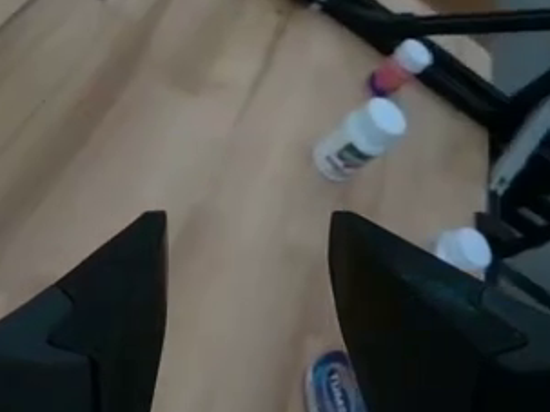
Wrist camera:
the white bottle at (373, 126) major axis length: 105mm.
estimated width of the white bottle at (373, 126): 46mm.
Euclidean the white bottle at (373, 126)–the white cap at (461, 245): 137mm.
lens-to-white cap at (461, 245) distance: 542mm.
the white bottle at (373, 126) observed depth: 564mm.
